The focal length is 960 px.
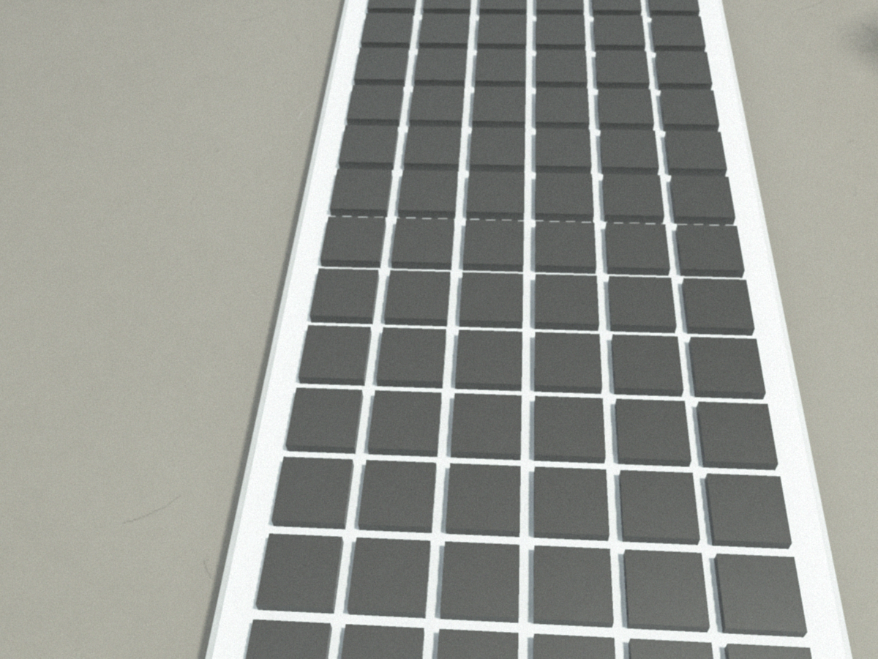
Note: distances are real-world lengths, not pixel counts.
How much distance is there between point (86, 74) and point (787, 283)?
243 mm

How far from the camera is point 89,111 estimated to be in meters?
0.322

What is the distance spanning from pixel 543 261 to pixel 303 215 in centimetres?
7.0

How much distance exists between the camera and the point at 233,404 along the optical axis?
24.8 cm

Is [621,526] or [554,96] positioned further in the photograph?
[554,96]

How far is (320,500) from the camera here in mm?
211

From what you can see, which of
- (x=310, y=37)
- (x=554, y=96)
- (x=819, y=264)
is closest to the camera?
(x=819, y=264)

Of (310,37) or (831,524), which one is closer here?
(831,524)

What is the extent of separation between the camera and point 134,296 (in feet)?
0.890

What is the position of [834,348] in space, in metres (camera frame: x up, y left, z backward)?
(-0.005, -0.104, -0.252)

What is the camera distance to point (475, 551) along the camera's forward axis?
0.202 metres

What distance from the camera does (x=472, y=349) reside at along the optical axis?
23.5 cm

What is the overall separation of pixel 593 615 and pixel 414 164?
14.0cm

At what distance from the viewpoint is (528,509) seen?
0.694ft

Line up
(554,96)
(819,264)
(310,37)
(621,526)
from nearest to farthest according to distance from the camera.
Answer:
(621,526) < (819,264) < (554,96) < (310,37)

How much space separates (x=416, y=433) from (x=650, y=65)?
0.155m

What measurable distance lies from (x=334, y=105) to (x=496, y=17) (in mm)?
65

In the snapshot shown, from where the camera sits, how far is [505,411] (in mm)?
224

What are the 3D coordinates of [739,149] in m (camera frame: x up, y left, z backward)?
(0.053, -0.088, -0.280)

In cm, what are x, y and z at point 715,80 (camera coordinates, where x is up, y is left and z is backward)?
(7.8, -8.6, -29.9)

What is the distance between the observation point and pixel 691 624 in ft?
0.628

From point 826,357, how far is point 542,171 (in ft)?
0.303
